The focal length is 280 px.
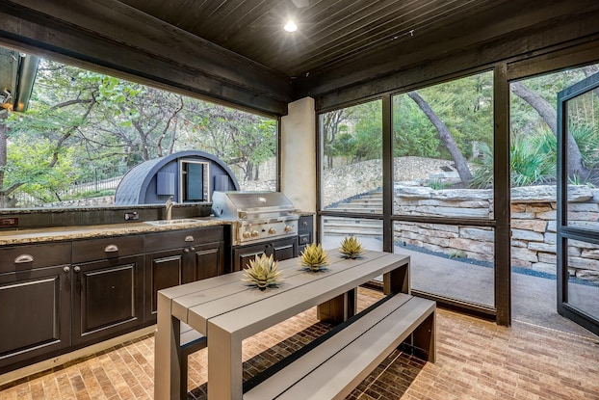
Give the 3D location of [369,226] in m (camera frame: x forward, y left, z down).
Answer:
(3.77, -0.93, 0.35)

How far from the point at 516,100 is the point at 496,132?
1.15 meters

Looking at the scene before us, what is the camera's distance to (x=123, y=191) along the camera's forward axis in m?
3.10

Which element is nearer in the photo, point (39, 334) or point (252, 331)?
point (252, 331)

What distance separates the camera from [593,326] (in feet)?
7.96

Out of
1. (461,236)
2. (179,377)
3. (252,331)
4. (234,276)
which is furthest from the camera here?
(461,236)

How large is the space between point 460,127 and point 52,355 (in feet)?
13.6

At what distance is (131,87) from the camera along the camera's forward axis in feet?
9.70

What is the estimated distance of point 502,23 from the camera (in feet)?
8.31

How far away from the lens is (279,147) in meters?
4.51

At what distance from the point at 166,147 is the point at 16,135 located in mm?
1253

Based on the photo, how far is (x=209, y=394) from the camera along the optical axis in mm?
1177

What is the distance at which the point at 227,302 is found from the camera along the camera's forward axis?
4.65 ft

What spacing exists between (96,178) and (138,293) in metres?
1.24

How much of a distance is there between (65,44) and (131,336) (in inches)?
98.1

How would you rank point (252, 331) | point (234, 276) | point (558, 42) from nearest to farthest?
point (252, 331) < point (234, 276) < point (558, 42)

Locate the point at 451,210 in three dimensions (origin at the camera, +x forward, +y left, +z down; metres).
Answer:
(3.09, -1.66, 0.12)

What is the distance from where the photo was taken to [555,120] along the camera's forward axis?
11.4 feet

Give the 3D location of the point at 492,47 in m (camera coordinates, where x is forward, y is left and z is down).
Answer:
(2.69, -1.85, -1.46)

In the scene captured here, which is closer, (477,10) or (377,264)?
(377,264)

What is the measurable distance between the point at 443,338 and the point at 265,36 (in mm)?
3366

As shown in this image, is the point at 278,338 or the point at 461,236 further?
the point at 461,236

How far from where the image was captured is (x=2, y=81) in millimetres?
2347
